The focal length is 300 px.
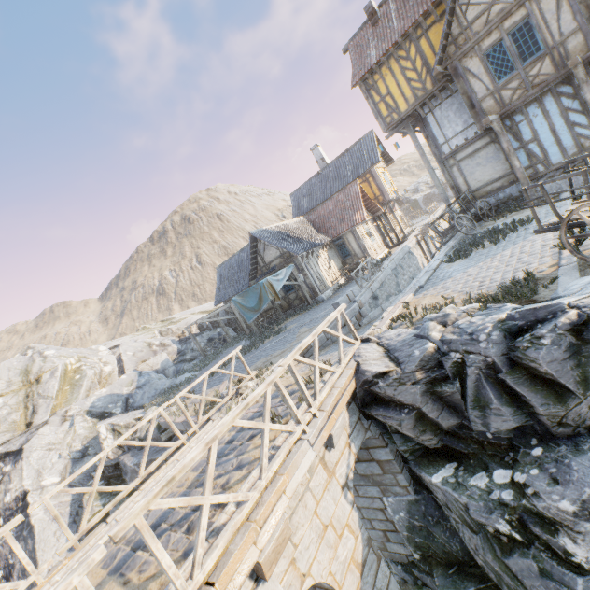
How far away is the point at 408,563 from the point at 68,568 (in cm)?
794

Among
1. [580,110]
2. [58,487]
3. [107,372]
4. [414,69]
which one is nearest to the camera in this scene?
[58,487]

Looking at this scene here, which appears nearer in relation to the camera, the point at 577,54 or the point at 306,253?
the point at 577,54

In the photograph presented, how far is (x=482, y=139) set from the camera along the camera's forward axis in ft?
48.9

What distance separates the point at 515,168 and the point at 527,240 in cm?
559

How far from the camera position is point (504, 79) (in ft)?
38.8

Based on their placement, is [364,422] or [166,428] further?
[166,428]

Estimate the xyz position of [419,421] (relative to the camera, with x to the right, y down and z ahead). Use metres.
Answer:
(2.49, 2.53, 5.95)

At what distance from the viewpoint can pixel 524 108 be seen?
470 inches

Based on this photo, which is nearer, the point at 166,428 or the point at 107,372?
the point at 166,428

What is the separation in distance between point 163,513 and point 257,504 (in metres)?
2.38

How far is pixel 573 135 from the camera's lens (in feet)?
37.2

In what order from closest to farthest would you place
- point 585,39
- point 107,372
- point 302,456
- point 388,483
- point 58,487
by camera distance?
point 302,456, point 58,487, point 388,483, point 585,39, point 107,372

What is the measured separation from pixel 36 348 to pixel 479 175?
3113 centimetres

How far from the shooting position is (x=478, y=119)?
1289 cm

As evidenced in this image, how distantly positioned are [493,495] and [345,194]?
21.4 metres

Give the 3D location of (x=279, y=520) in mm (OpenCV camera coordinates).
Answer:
(-211, 3100, 4095)

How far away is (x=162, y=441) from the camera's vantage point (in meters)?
12.3

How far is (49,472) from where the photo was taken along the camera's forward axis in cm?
1490

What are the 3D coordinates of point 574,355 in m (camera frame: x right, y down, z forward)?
(4.17, 0.90, 4.44)

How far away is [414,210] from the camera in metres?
54.9

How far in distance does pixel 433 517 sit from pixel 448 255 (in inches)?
367

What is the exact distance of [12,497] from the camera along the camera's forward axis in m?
14.2
